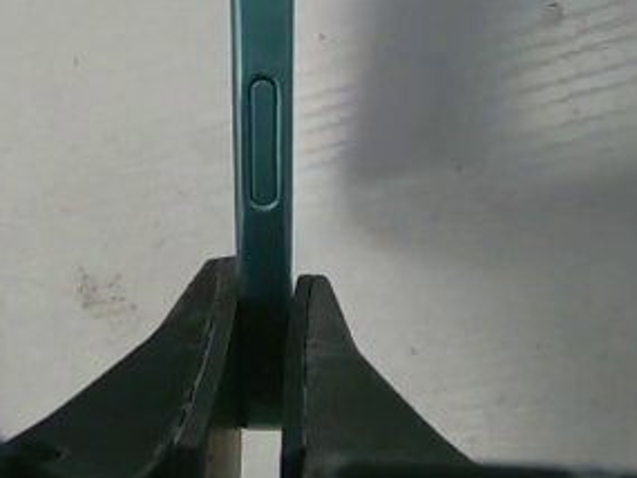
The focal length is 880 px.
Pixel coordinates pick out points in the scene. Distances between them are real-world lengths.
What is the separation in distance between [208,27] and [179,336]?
127 mm

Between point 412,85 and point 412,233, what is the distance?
0.034m

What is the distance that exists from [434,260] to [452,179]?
0.020m

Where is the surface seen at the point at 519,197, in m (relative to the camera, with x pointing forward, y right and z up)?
(0.197, 0.045, 0.009)

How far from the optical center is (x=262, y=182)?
123 mm

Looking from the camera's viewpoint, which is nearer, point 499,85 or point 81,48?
point 499,85

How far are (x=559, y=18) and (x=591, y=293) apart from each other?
2.37 inches

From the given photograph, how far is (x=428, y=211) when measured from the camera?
0.674 ft

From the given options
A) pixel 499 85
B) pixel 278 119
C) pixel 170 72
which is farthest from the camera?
pixel 170 72

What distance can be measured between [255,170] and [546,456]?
0.120 m

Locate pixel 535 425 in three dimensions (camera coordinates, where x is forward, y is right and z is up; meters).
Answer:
(0.206, 0.050, -0.043)

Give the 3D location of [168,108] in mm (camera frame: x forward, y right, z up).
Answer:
(226, -39, 34)

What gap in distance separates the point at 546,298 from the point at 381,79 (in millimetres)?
62

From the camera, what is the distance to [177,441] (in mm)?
79

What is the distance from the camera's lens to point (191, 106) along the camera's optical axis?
224 mm

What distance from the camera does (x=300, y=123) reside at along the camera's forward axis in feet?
0.698

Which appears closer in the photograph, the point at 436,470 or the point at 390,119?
the point at 436,470

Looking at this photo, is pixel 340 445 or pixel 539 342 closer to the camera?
pixel 340 445

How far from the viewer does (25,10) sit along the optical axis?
0.238m

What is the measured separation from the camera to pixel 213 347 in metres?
0.107

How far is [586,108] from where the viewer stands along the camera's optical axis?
7.39 inches

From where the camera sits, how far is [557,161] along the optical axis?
192mm

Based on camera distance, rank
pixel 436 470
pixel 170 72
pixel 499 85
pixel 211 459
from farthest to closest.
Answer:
pixel 170 72
pixel 499 85
pixel 211 459
pixel 436 470
